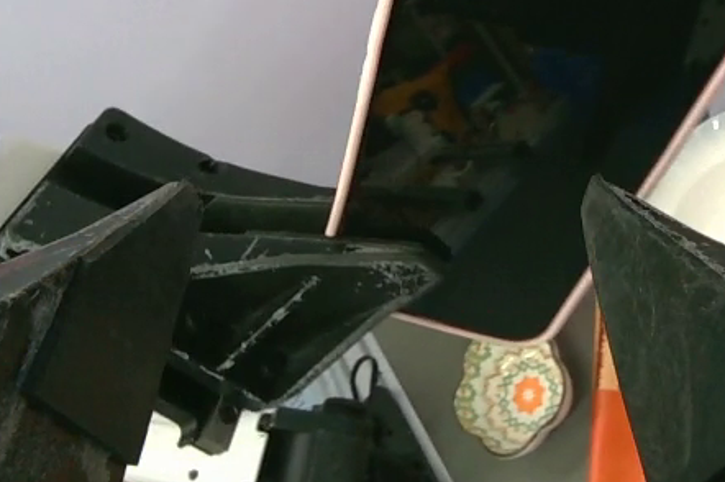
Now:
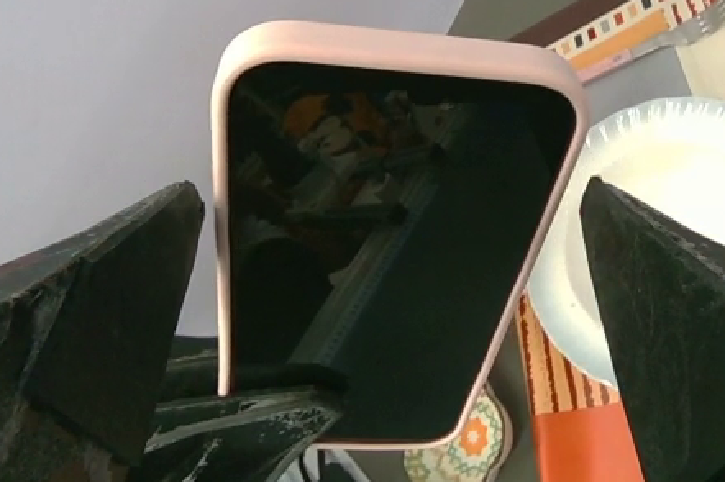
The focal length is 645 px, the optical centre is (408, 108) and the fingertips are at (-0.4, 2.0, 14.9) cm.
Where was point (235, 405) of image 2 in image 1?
[341, 246]
